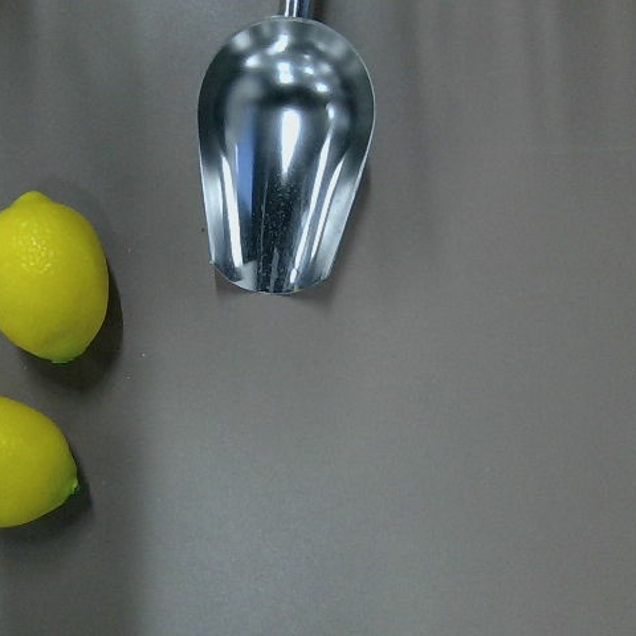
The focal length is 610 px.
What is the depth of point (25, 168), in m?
0.372
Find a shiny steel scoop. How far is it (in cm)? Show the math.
Position in the image: (288, 98)
Edges: (200, 147), (369, 147)
Apparent size = 369 − 200 = 169 px
Actual size ≈ 9.4 cm
Distance from the camera = focal length × actual size / apparent size = 610 × 9.4 / 169 = 33.9 cm
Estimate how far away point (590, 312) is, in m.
0.381
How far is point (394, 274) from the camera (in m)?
0.378
